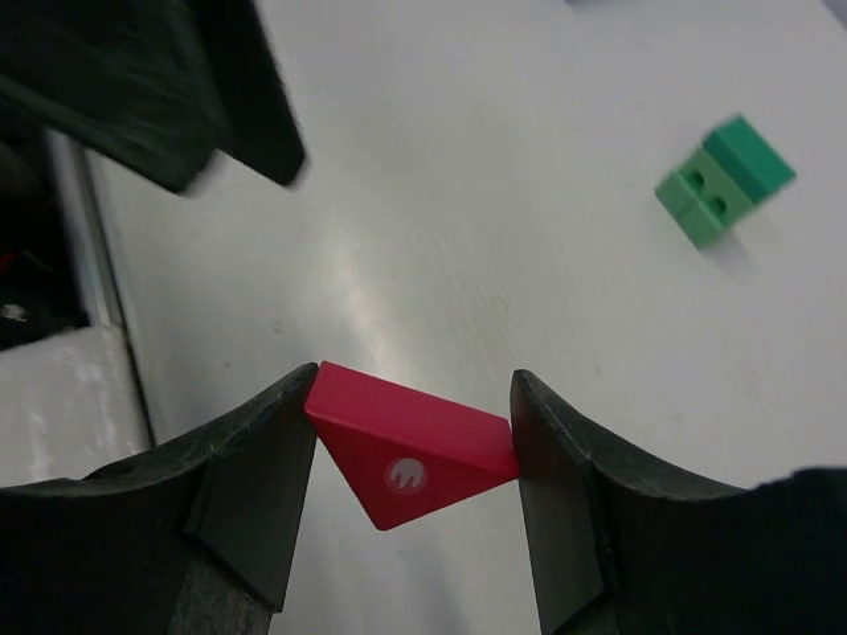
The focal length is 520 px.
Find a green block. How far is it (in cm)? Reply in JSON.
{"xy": [736, 146], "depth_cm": 35.2}
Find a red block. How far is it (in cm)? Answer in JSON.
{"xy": [413, 453], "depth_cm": 13.1}
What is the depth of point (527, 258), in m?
0.390
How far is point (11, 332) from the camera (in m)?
0.326
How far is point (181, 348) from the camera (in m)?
0.341
